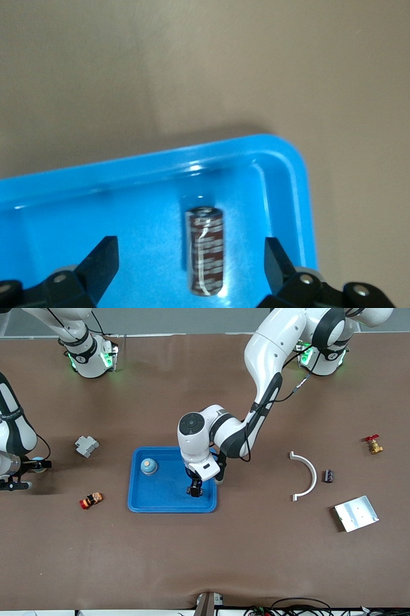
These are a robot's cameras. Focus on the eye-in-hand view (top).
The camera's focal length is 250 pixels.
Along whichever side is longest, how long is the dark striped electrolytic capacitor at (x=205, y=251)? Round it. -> 7 cm
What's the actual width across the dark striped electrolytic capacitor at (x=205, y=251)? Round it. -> 3 cm
